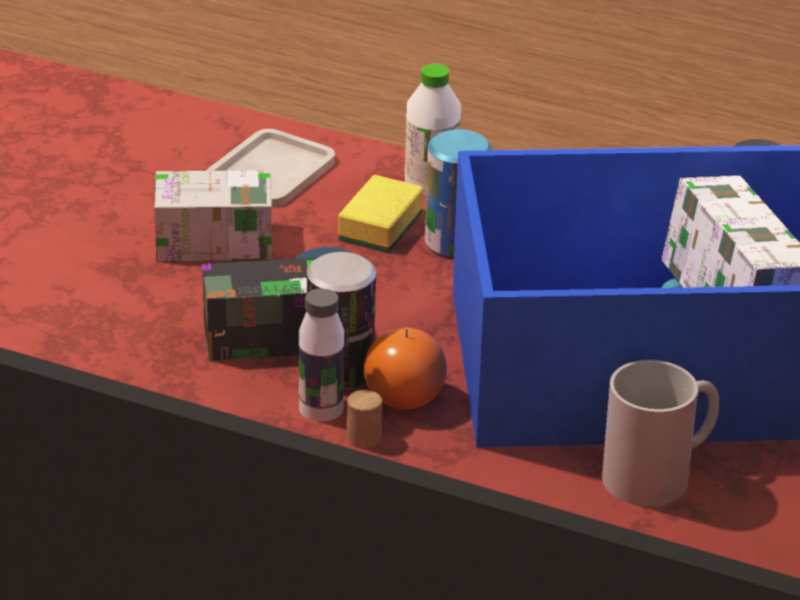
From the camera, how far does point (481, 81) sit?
4309 millimetres

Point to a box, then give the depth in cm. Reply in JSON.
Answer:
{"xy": [213, 215], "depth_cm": 257.9}

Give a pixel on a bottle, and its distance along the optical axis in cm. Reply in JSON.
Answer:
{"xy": [428, 120], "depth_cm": 267.7}

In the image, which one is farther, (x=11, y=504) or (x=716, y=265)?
(x=716, y=265)

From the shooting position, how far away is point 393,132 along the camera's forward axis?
13.641ft

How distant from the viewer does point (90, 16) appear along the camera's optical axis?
14.688ft

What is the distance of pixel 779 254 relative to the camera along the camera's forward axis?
2356 millimetres

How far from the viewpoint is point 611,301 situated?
227.2cm

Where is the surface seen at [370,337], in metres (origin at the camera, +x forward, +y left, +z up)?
(2.406, 0.028, -0.036)

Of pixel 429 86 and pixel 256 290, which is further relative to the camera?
pixel 429 86

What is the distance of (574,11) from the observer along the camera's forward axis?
4534mm

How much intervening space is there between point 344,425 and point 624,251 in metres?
0.366

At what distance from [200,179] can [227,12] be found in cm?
192.7

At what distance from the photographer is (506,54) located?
4.392m

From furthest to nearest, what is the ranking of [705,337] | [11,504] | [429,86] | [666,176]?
[429,86] → [666,176] → [705,337] → [11,504]

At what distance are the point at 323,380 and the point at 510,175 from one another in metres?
0.298

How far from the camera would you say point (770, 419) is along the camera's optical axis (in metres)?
2.360

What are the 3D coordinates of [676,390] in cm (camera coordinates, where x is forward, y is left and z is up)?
(229.5, -25.3, -8.3)

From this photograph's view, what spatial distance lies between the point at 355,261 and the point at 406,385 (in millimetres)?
131
